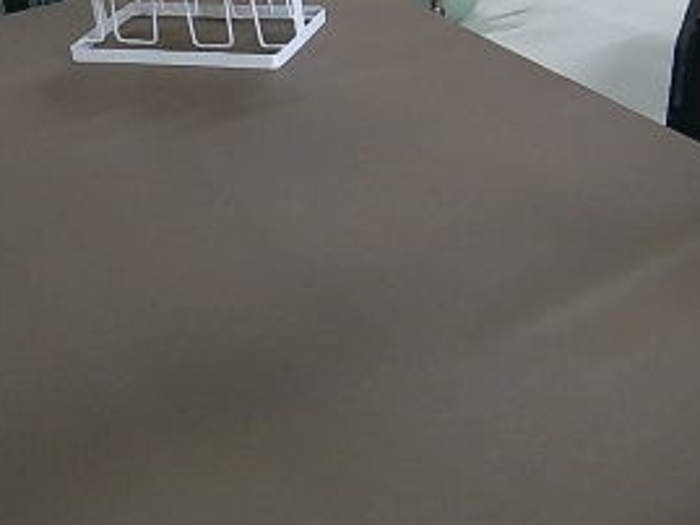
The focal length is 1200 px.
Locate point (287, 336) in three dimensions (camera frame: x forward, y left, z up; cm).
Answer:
(74.8, 3.9, -4.6)

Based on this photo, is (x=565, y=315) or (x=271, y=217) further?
(x=271, y=217)

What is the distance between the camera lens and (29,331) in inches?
30.95

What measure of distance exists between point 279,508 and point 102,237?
33.0cm

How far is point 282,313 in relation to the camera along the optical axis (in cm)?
77.2

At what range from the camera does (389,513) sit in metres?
0.608

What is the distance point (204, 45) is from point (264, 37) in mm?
60

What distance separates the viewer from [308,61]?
1135 mm

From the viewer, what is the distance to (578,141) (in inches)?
36.66

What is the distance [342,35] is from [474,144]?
286mm

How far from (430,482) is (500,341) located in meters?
0.126

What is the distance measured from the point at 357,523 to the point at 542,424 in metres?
0.118

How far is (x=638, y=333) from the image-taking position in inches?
27.97

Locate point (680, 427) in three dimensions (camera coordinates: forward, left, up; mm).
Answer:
(638, -174, -87)

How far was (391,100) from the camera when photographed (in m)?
1.032

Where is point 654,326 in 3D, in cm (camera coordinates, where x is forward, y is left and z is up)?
(71.6, -18.1, -3.8)

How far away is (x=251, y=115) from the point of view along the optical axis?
103.7 cm

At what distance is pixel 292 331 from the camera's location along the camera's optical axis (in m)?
0.753

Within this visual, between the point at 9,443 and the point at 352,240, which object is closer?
the point at 9,443

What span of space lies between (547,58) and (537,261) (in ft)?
1.908

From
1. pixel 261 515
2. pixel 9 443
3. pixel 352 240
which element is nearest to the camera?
pixel 261 515

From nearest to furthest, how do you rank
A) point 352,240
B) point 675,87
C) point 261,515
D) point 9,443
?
point 261,515 → point 9,443 → point 352,240 → point 675,87
